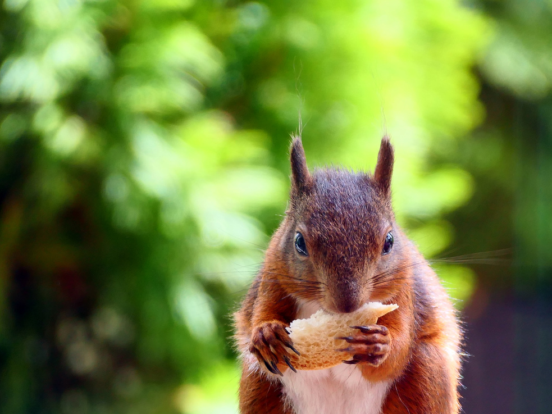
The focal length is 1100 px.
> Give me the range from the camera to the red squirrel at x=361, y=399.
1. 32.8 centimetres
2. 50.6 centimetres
2
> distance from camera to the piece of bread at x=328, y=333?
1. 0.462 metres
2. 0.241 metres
1
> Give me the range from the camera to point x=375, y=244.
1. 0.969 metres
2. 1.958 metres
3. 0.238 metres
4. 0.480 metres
4
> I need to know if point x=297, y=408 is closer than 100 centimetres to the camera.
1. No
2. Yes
2
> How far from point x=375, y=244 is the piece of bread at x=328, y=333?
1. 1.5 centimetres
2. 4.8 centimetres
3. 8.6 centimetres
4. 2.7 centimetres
2
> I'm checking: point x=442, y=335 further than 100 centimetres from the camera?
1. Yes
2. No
2
